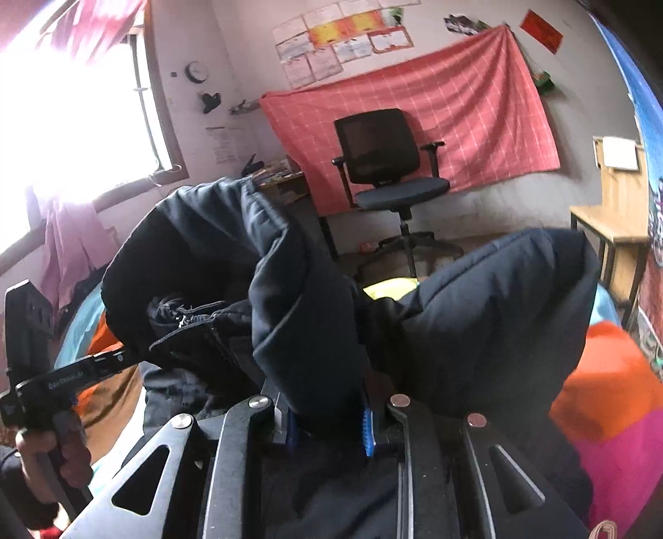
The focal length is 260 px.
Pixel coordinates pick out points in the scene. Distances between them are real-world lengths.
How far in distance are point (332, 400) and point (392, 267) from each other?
153.4 cm

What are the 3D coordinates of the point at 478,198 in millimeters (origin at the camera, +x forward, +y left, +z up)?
(1452, -1033, 612)

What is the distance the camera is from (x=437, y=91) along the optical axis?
1.150 m

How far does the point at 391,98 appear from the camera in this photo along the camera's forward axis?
126.4 cm

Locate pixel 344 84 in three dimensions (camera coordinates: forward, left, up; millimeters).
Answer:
(1281, -109, 1337)

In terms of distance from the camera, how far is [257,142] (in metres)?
1.651

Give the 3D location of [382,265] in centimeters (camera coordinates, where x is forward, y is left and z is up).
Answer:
(163.0, -35.5, 14.6)

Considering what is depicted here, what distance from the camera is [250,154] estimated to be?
5.406 ft

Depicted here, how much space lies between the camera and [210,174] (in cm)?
131.3

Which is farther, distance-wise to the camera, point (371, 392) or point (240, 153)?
point (240, 153)

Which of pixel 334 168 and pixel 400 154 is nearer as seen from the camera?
pixel 400 154

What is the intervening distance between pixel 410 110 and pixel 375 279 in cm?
112.6

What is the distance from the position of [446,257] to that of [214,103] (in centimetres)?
177.8

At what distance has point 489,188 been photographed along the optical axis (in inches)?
54.67

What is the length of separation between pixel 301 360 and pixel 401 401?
37 millimetres

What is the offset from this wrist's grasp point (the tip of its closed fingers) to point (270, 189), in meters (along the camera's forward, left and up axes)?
(1.128, 0.307, 0.557)

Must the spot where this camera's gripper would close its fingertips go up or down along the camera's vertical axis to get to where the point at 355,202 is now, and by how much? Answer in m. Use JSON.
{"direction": "up", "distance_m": 0.502}

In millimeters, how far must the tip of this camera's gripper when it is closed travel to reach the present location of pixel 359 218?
1790

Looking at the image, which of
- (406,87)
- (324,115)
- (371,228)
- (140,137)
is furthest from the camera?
(371,228)

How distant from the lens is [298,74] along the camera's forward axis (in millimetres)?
1355

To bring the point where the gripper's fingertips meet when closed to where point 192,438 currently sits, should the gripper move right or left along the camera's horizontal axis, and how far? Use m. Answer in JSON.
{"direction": "left", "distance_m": 0.043}

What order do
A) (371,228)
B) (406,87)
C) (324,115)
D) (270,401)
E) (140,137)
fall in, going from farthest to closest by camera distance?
(371,228) > (324,115) > (406,87) > (140,137) > (270,401)

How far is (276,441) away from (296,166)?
1844mm

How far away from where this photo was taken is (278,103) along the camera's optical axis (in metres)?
1.435

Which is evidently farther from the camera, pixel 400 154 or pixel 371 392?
pixel 400 154

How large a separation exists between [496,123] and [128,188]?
6.956 ft

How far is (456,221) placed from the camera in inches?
62.76
